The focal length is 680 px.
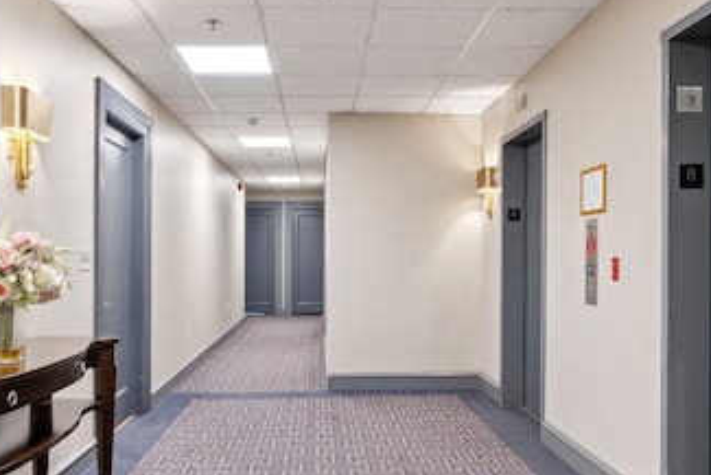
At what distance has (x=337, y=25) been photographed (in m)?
3.75

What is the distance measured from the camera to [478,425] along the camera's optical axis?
188 inches

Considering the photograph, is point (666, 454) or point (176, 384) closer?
point (666, 454)

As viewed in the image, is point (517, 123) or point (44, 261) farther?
point (517, 123)

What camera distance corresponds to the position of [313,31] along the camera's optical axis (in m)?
3.85

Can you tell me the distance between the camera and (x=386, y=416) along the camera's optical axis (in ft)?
16.4

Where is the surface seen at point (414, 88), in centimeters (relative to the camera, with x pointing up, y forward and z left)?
(110, 515, -43)

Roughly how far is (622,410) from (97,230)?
2985mm

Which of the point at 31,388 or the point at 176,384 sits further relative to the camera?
the point at 176,384

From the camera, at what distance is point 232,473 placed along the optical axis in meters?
3.66

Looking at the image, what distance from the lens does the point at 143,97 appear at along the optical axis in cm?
509

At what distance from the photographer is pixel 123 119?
175 inches

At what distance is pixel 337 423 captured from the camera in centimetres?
482

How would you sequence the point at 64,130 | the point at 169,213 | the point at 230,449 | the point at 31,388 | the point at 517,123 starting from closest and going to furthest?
the point at 31,388, the point at 64,130, the point at 230,449, the point at 517,123, the point at 169,213

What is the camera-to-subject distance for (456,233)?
19.8 ft

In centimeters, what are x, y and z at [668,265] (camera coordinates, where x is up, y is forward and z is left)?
(-12, 281, -128)

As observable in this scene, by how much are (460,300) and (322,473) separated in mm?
2718

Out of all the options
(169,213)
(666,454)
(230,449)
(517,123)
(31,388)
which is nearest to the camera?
(31,388)

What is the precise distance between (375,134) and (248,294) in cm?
735

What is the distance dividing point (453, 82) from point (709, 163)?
2415 millimetres

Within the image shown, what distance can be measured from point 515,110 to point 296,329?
261 inches

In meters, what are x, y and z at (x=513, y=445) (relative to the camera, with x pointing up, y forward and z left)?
(-1.33, 4.26, -1.00)

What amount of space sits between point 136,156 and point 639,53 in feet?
11.2
